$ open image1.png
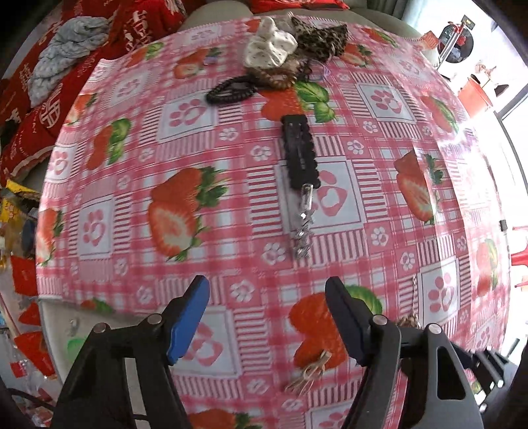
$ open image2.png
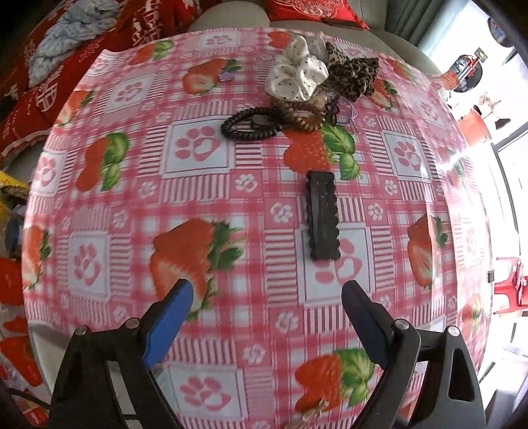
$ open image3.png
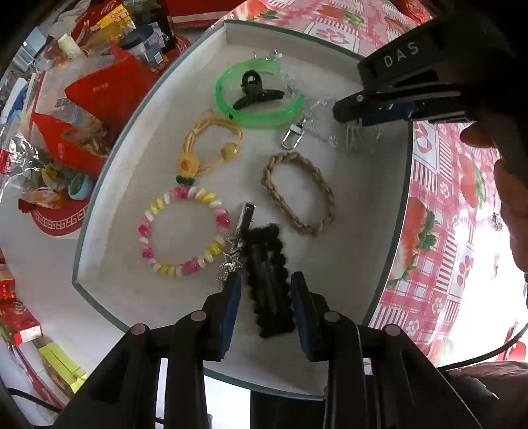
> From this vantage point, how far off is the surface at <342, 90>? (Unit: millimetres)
159 millimetres.
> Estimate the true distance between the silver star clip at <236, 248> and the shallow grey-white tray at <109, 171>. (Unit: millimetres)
114 millimetres.
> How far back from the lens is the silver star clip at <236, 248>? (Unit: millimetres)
135 millimetres.
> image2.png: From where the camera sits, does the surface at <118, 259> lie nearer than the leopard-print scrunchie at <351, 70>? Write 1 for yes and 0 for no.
1
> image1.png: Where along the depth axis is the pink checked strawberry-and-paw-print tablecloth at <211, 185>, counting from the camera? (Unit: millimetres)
181 millimetres.
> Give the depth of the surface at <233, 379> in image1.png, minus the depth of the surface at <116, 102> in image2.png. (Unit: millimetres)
-51 millimetres.
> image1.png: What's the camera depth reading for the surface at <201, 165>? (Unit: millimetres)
186 millimetres.
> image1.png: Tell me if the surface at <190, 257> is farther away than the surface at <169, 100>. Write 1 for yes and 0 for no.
0
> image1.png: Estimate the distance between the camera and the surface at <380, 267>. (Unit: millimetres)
162 millimetres.
